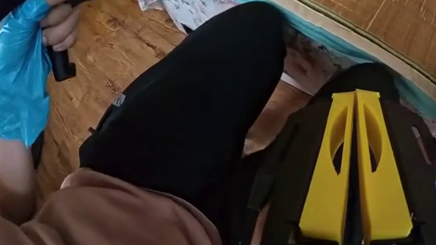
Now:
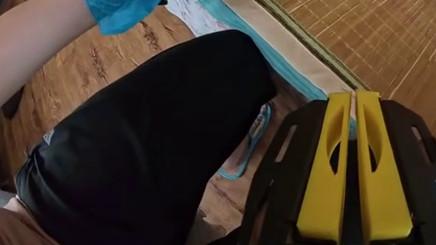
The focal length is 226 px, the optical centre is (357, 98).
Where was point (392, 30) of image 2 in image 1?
out of view
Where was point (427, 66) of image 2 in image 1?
[392, 5]
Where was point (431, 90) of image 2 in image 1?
[398, 19]
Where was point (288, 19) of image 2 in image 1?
out of view
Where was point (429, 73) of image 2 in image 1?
[394, 9]
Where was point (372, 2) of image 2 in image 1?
out of view
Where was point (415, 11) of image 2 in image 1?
out of view
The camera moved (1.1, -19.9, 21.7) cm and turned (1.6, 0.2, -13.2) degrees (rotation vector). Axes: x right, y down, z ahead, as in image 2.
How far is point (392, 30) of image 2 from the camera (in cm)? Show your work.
Match in image 1: out of view, so can't triangulate
Depth by eye ≈ 58.3 cm
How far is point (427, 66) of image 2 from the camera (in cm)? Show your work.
Match in image 1: (392, 5)
Lens distortion: too large to triangulate
Depth by eye ≈ 59.3 cm
